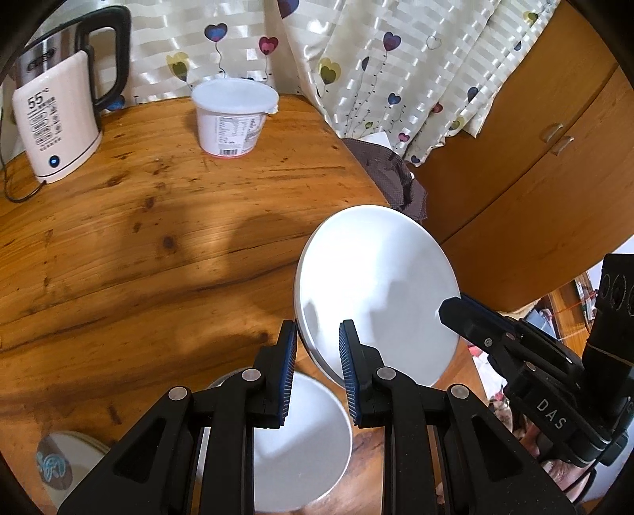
<question>In this picture, how far from the camera is the table at 119,246?</question>
<answer>20.0 cm</answer>
<question>In this picture, how far from the camera is the spot at pixel 289,316?</question>
<answer>23.7 cm</answer>
<question>In this picture, how far from the camera is the spot at pixel 293,205?</question>
<answer>30.3 cm</answer>
<question>In this picture, how far from the camera is the spot at pixel 331,162?</question>
<answer>37.4 cm</answer>
<question>In this picture, how far from the camera is the spot at pixel 309,258?</question>
<answer>12.7 cm</answer>
<question>In this picture, how far from the camera is the spot at pixel 197,262?</question>
<answer>22.7 cm</answer>
<question>Which one is farther, camera-wise: the spot at pixel 434,363 or the spot at pixel 501,149?</question>
<answer>the spot at pixel 501,149</answer>
